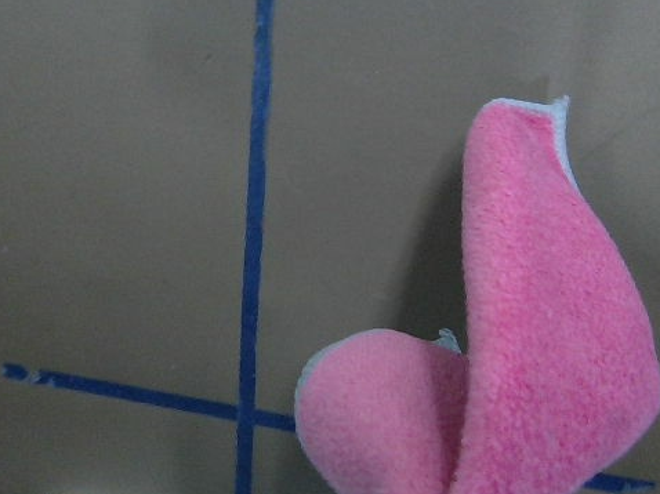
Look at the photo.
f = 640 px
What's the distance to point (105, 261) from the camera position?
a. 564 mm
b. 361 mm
b.
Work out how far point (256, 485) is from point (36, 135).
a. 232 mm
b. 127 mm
a.
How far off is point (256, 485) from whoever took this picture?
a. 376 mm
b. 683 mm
a.
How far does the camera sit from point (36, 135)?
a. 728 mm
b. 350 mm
b.
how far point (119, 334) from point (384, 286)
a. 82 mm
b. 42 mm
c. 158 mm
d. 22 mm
c.
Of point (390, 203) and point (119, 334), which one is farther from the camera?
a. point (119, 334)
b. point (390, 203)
a.
